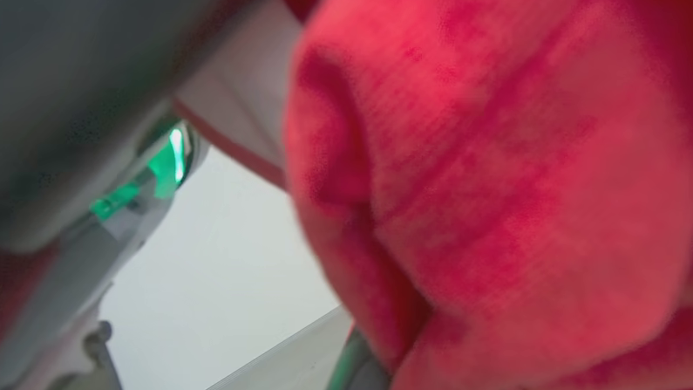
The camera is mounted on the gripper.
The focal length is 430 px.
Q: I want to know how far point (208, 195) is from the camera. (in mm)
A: Looks like 675 millimeters.
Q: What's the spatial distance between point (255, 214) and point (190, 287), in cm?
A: About 15.3 centimeters, straight-line.
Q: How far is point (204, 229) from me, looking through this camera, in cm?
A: Maybe 68.5 centimeters.
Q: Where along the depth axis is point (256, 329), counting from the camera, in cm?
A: It's 77.5 centimeters away.
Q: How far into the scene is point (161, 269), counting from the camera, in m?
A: Point (161, 269) sits about 0.673 meters away.
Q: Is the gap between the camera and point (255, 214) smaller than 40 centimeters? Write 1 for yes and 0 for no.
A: 0
